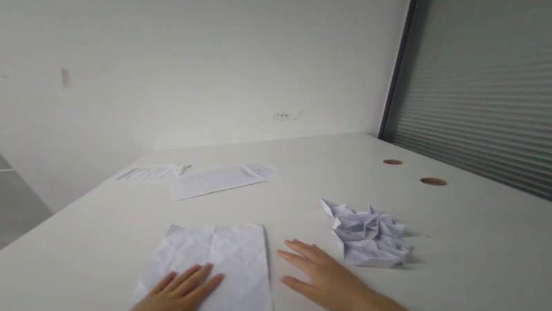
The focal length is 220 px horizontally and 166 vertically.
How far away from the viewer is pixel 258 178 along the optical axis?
2.341 ft

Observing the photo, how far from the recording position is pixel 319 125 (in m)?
1.232

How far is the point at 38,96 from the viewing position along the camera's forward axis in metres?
1.021

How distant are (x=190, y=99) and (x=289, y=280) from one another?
1133mm

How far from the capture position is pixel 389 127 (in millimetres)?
1317

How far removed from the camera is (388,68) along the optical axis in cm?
121.3

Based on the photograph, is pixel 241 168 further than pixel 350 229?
Yes

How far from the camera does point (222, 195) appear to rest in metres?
0.608

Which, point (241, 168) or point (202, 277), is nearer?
point (202, 277)

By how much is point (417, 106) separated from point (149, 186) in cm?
128.1

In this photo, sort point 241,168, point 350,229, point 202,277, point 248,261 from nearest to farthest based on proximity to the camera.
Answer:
point 202,277
point 248,261
point 350,229
point 241,168

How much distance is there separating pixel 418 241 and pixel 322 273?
0.253 metres

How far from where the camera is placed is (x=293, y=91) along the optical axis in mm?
1205

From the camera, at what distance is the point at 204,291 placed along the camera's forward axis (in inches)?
10.75

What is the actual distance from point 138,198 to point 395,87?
1.344 metres

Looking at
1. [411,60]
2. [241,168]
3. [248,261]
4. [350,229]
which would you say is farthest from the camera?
[411,60]

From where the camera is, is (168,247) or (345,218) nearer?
(168,247)

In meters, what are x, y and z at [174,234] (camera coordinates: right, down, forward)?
(-0.215, 0.220, 0.407)

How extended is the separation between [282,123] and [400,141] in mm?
640

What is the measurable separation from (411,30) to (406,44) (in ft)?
0.206

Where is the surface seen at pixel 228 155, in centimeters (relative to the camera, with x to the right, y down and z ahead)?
(-22.3, 0.2, 99.7)

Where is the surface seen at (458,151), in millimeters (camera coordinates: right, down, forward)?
(728, -12, 978)

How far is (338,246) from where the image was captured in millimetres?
374
